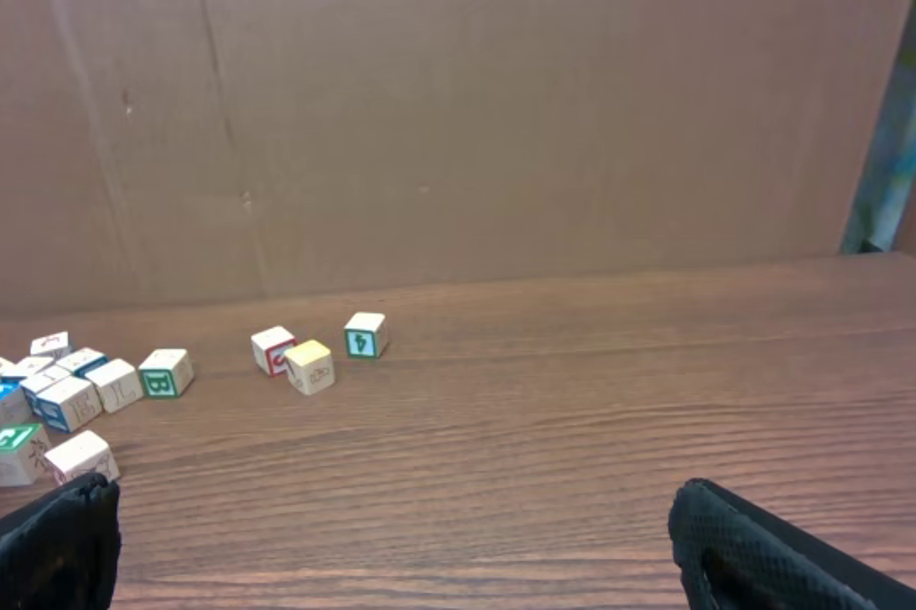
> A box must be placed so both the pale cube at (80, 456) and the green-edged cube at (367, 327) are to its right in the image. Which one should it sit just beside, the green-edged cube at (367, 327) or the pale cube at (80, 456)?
The pale cube.
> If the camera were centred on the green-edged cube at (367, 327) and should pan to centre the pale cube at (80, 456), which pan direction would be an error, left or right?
Right.
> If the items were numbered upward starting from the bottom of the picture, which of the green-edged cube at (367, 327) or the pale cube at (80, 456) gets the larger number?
The green-edged cube.
